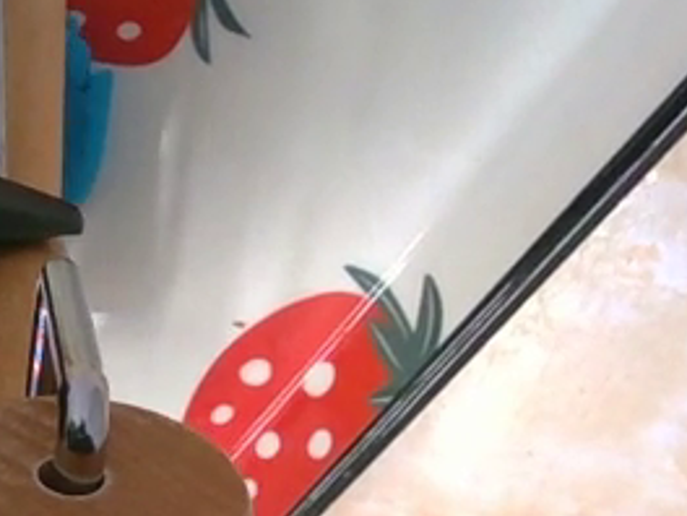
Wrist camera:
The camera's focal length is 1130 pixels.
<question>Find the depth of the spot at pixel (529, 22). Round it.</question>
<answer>The spot at pixel (529, 22) sits about 24 cm away.</answer>
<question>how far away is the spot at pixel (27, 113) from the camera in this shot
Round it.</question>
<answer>Maybe 18 cm.</answer>
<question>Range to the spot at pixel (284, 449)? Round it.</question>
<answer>Roughly 28 cm.</answer>
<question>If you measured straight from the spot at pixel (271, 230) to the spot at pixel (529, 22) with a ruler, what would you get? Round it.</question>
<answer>My estimate is 7 cm.</answer>
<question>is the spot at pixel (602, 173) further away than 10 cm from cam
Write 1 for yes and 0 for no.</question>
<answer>1</answer>
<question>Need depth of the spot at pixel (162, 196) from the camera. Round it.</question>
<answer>It's roughly 26 cm from the lens.</answer>
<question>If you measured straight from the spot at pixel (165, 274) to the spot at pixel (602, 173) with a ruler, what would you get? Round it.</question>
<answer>That's roughly 10 cm.</answer>
